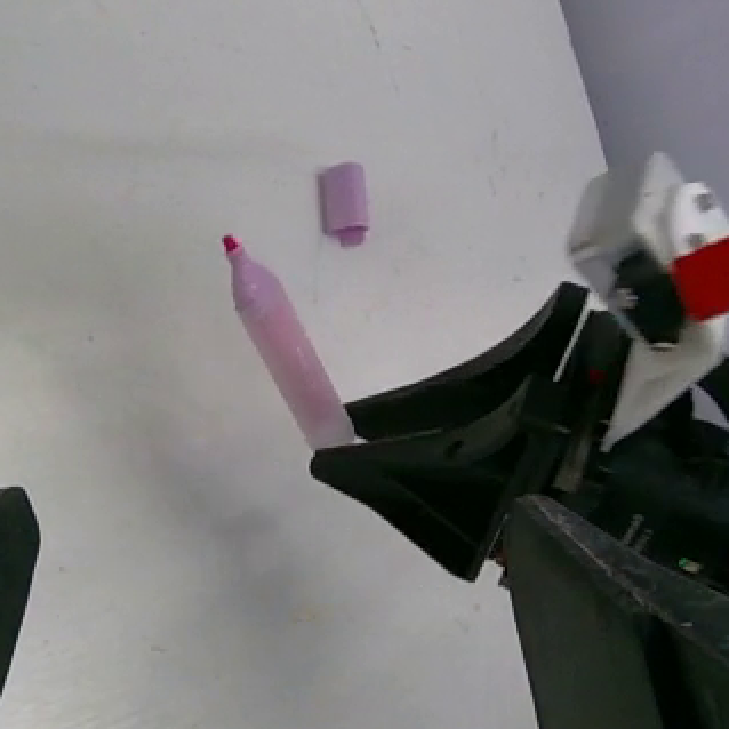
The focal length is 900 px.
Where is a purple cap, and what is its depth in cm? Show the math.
Position in the image: (343, 183)
Endpoints: (340, 166), (348, 245)
Size in the image = sqrt((348 - 340)^2 + (245 - 166)^2) = 79 px
Actual size ≈ 4.4 cm
Distance = focal length * actual size / size in the image = 900 * 4.4 / 79 = 50.1 cm
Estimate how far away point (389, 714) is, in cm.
46.2
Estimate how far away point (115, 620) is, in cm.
37.1
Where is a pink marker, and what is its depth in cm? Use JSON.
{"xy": [266, 311], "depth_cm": 35.3}
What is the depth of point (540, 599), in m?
0.128
